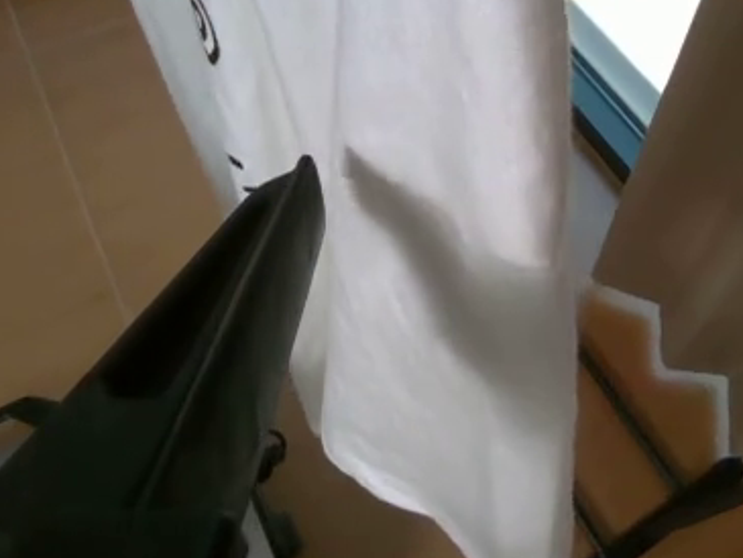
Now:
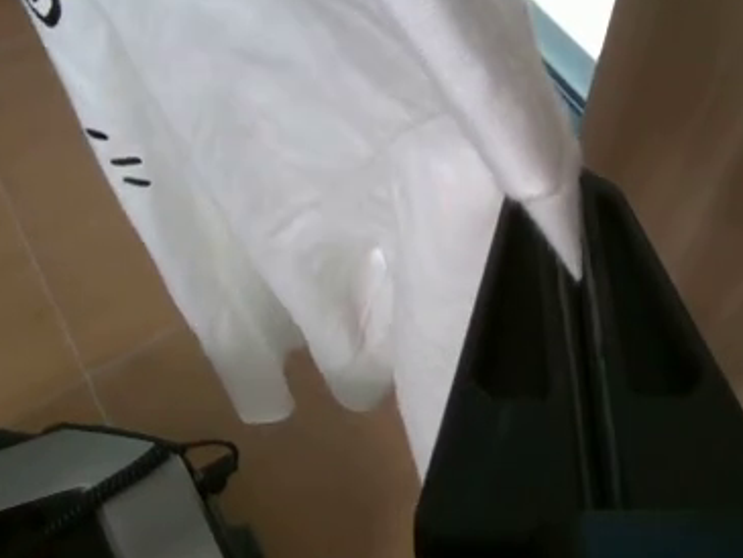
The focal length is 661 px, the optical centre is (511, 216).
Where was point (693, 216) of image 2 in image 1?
[741, 246]
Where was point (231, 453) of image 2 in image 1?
[279, 442]
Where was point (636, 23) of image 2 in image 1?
[699, 54]
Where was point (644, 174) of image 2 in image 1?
[694, 200]
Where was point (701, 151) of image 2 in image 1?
out of view
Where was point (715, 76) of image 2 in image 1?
out of view
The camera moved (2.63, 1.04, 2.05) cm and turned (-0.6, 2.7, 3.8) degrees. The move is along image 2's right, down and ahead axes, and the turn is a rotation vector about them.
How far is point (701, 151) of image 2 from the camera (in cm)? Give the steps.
In image 1: out of view, so can't triangulate
Depth ≈ 76.9 cm
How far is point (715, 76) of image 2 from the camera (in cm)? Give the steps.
In image 1: out of view, so can't triangulate
Depth ≈ 70.3 cm
